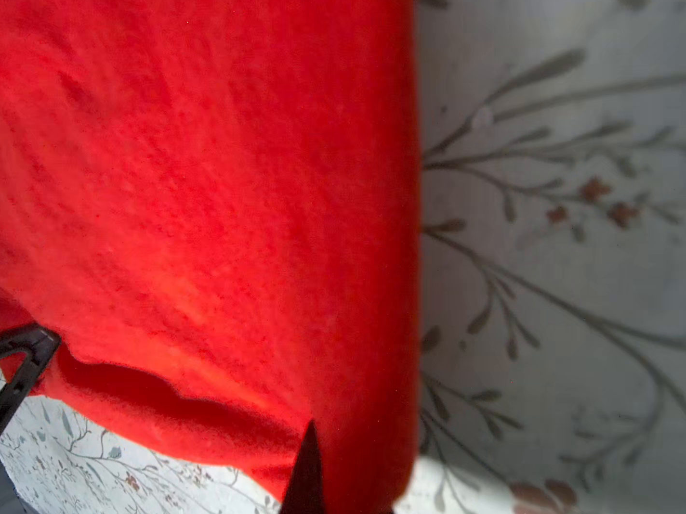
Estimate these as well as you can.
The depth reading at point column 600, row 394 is 6.4 centimetres.
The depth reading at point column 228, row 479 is 15.1 centimetres.
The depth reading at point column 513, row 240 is 6.3 centimetres.
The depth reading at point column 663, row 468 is 6.3 centimetres.
